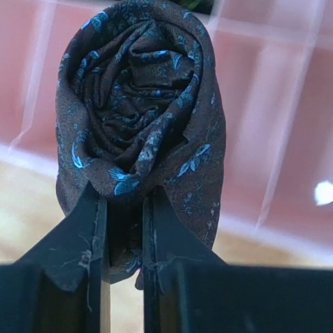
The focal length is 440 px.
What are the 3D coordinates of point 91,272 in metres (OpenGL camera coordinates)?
(-0.013, -0.018, -0.077)

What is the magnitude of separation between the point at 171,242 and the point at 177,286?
0.195ft

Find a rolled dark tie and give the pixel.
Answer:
(140,104)

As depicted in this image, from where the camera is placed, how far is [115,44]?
0.459 ft

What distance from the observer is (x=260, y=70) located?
1.079 ft

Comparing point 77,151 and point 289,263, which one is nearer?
point 77,151

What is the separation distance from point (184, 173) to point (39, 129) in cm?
25.4

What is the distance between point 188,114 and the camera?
0.14 metres

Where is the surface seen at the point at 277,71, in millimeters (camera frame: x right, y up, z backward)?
(81, 70, -327)

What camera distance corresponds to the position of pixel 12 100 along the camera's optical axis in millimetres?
374

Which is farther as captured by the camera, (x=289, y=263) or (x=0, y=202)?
(x=0, y=202)

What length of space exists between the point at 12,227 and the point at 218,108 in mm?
325

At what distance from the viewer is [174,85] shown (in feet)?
0.47

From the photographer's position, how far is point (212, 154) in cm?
14.3

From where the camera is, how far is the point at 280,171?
33.4 centimetres

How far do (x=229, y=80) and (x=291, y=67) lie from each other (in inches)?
1.76

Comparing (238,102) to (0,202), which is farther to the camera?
(0,202)

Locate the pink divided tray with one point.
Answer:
(314, 119)

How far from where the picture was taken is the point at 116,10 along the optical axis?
0.459ft
